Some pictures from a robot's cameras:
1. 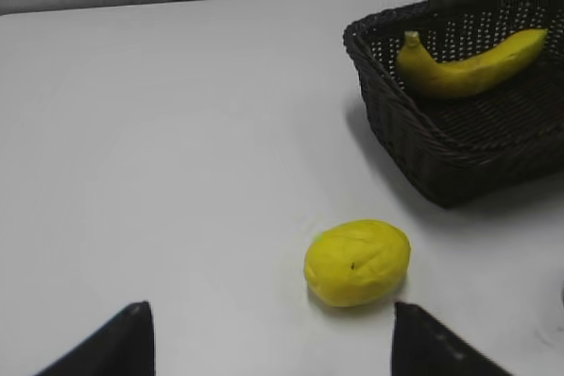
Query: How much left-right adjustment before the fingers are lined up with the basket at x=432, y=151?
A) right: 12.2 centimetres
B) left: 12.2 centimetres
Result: A) right: 12.2 centimetres
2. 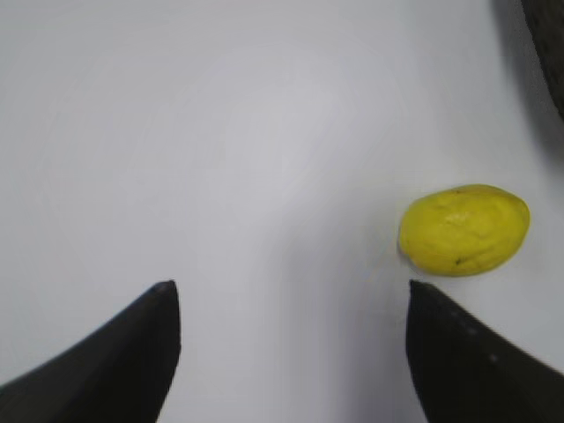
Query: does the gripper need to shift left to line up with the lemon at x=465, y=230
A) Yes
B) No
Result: B) No
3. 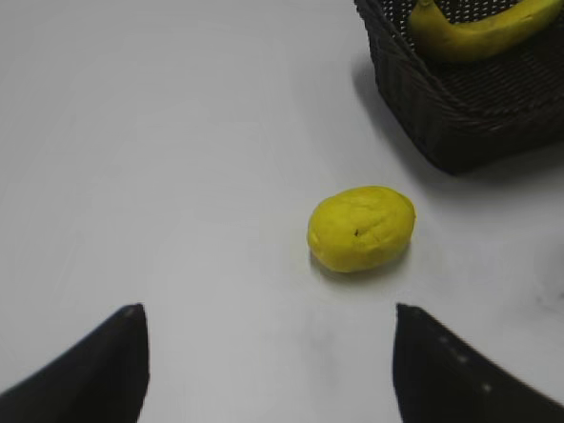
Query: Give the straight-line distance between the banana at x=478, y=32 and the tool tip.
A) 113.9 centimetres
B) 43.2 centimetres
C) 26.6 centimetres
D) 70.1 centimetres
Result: B) 43.2 centimetres
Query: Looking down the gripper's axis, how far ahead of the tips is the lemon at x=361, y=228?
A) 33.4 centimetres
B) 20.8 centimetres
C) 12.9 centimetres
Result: B) 20.8 centimetres
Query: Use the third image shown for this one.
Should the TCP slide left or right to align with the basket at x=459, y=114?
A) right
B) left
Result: A) right
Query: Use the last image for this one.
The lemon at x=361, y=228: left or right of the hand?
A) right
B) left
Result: A) right
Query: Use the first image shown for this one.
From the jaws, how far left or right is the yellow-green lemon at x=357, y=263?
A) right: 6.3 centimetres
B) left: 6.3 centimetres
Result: A) right: 6.3 centimetres
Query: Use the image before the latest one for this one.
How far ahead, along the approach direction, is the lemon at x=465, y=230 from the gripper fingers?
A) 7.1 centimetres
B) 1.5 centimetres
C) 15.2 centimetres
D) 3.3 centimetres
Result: C) 15.2 centimetres
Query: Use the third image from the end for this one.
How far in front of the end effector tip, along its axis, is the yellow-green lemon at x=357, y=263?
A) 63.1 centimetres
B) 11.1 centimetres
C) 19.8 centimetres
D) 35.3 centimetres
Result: C) 19.8 centimetres
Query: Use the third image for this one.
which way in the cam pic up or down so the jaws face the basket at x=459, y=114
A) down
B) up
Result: B) up
